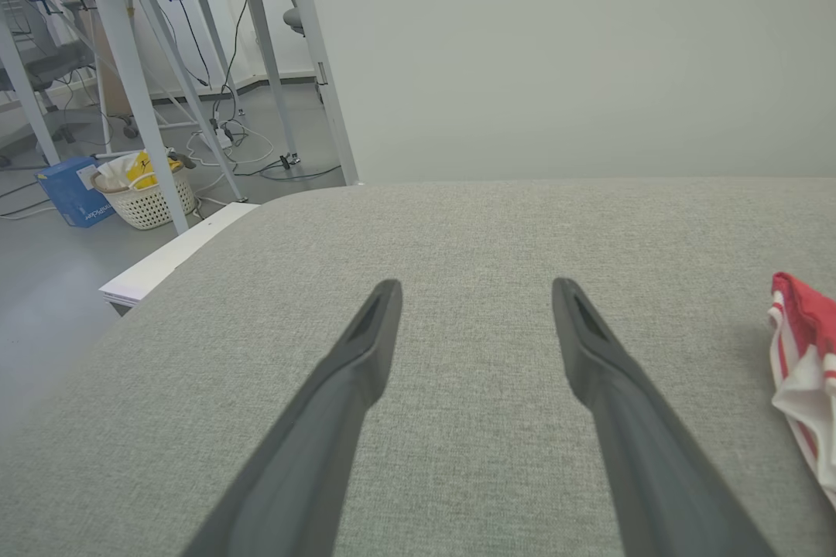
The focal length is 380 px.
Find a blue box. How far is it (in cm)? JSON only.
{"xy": [78, 199], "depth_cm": 130.2}
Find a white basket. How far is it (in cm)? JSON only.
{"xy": [140, 203], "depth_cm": 124.9}
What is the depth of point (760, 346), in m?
0.208
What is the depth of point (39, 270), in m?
1.212
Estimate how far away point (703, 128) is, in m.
0.573
